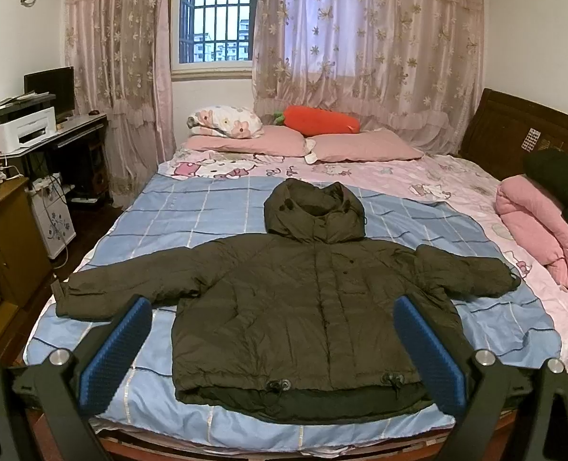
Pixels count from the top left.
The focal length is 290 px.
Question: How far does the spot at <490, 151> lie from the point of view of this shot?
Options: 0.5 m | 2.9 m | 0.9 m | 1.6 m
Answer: 1.6 m

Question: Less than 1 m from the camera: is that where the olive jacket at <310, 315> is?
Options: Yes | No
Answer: Yes

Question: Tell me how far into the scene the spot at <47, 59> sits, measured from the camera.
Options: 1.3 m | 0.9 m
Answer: 1.3 m

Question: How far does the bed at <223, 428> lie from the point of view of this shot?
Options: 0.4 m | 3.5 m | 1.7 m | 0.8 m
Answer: 0.4 m

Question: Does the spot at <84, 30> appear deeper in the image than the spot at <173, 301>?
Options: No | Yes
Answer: Yes

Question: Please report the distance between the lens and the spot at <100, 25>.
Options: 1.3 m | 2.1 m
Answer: 1.3 m

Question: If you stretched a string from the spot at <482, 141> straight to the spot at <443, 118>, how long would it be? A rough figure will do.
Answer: 0.3 m

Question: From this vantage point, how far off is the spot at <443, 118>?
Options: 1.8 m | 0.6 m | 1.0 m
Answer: 1.8 m

